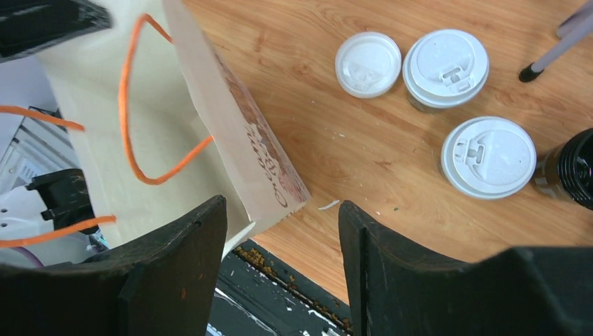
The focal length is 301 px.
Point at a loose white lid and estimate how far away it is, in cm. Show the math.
Location: (368, 63)
Edge pixels: (367, 32), (367, 98)
Size in the image = 98 − 32 = 66 px
Physical size ≈ 9.8 cm
Distance from the camera = focal length × physical size ÷ size in the image = 301 × 9.8 ÷ 66 = 44.7 cm
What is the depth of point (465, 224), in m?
0.41
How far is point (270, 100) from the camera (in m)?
0.49
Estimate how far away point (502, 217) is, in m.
0.40
